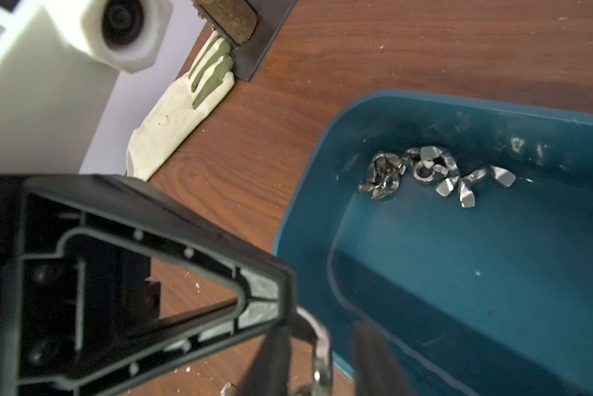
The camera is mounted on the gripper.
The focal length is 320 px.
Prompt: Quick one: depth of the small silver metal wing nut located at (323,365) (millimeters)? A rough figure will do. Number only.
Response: 97

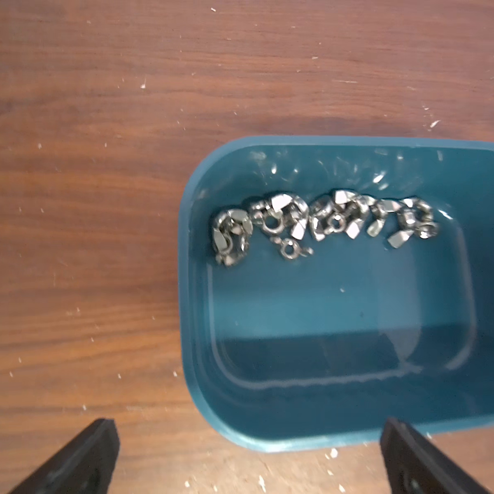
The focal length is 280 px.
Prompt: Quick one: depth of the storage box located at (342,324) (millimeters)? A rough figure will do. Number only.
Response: 220

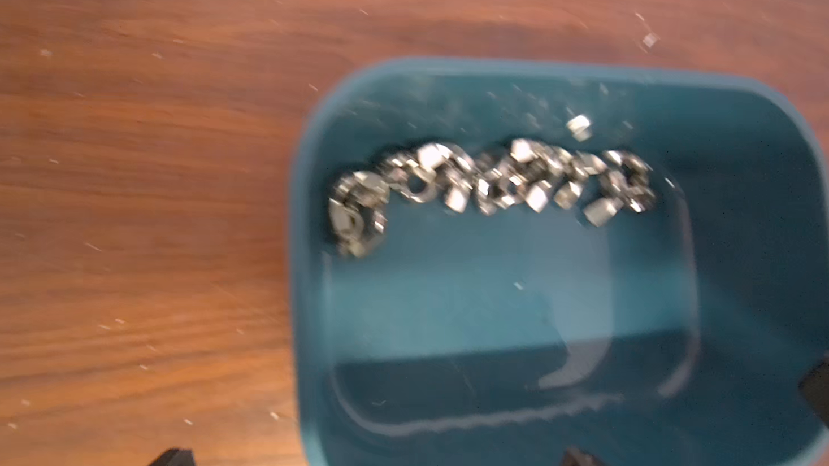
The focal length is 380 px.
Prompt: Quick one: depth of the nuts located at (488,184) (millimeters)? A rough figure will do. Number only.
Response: 202

